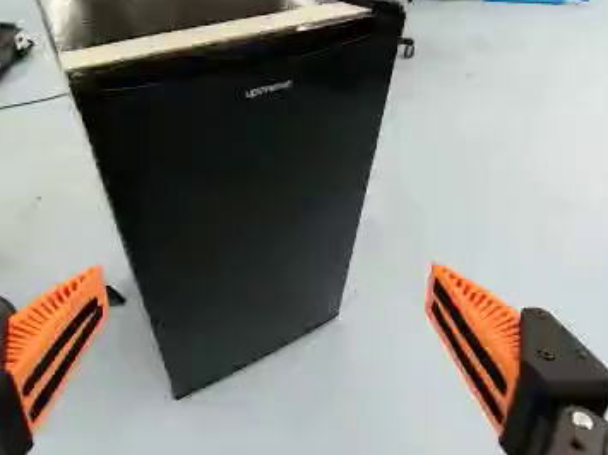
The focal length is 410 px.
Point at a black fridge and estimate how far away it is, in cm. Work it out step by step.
Pixel: (281, 125)
Edges: (106, 192), (388, 95)
Apparent size = √((388 − 106)² + (192 − 95)²) = 298 px
Actual size ≈ 44.3 cm
Depth = focal length × actual size ÷ apparent size = 410 × 44.3 ÷ 298 = 60.9 cm
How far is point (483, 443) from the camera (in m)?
0.86
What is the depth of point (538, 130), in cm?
176.5
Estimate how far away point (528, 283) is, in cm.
116.7
